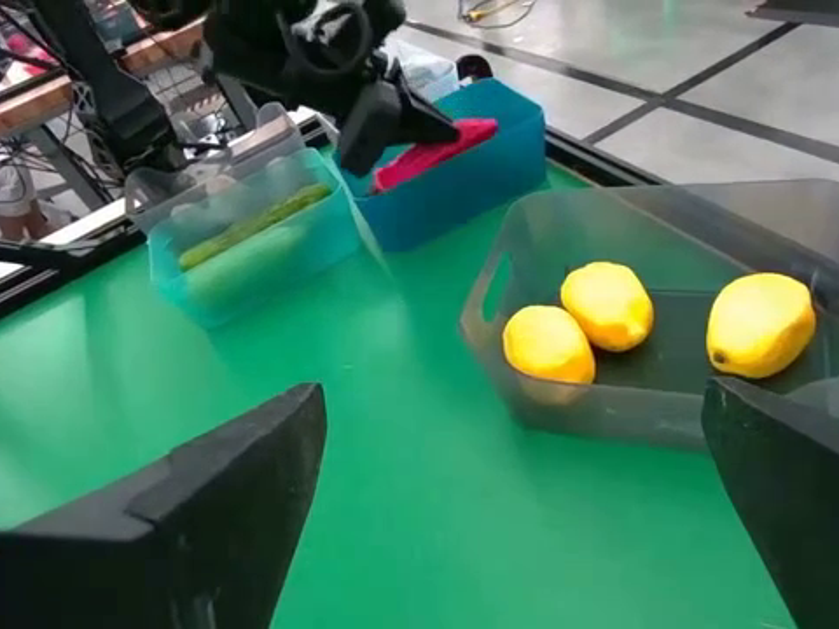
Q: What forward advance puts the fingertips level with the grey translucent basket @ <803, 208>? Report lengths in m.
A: Something like 0.225 meters.
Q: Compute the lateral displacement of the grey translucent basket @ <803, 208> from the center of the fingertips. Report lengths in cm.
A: Something like 18.6 centimeters right.
